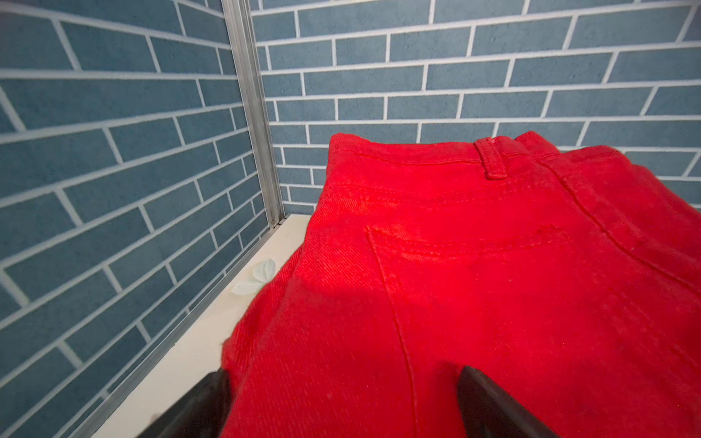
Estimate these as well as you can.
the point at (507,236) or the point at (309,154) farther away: point at (309,154)
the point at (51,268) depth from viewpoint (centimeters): 24.0
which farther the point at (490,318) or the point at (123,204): point at (123,204)
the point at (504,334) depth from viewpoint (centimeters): 10.9
